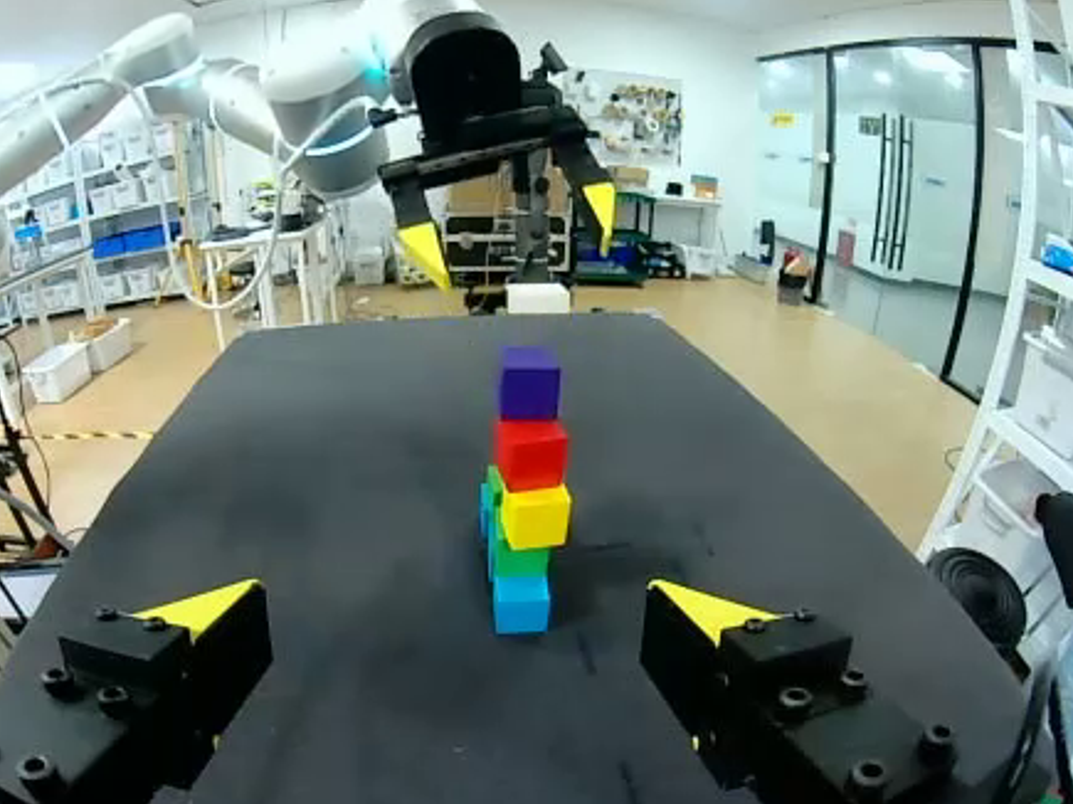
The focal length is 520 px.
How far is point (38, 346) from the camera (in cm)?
292.6
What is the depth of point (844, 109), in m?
2.947
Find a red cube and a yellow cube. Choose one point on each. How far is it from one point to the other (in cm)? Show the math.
Red cube: pixel (534, 447), depth ≈ 25.6 cm
Yellow cube: pixel (534, 511), depth ≈ 26.1 cm
Difference in the image plane ≈ 3.3 cm
Depth difference = 26.1 - 25.6 = 0.5 cm
Distance = √(difference in the image plane² + depth difference²) = √(3.3² + 0.5²) = 3.3 cm
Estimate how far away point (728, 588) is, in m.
0.306
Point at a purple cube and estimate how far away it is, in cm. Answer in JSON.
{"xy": [534, 376], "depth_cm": 26.5}
